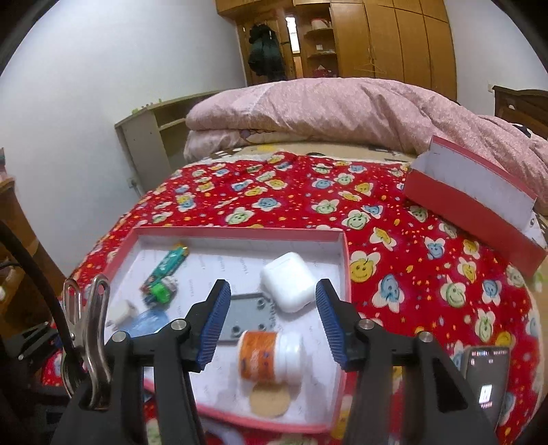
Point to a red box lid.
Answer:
(480, 205)

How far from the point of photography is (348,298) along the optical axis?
15.2 cm

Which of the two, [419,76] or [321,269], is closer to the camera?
[321,269]

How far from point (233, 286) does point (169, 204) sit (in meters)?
0.263

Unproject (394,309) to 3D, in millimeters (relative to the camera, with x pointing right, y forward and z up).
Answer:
(107, 157, -71)

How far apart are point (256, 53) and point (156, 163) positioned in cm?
220.4

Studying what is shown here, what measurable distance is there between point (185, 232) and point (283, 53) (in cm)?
311.4

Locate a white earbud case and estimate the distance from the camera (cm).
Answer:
(287, 281), 18.0 cm

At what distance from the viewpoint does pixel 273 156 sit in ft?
1.508

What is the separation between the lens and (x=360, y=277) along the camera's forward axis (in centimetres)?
19.3

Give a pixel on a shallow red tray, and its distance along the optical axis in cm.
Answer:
[345, 259], 18.0 cm

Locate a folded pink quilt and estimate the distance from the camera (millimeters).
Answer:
[325,109], 553 millimeters

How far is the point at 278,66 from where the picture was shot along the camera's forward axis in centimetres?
222.4

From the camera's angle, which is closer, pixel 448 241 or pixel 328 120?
pixel 448 241

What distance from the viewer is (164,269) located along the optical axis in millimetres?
222

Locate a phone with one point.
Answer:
(486, 383)

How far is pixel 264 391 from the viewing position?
0.403 feet

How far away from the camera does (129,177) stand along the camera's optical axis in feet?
4.102

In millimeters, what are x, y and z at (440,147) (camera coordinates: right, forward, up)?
(330, 299, 164)

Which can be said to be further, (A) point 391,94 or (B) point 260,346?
(A) point 391,94

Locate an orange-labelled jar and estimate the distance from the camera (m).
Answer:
(270, 356), 0.118 m

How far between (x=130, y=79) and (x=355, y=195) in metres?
1.749

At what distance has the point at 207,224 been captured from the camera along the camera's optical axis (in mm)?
298
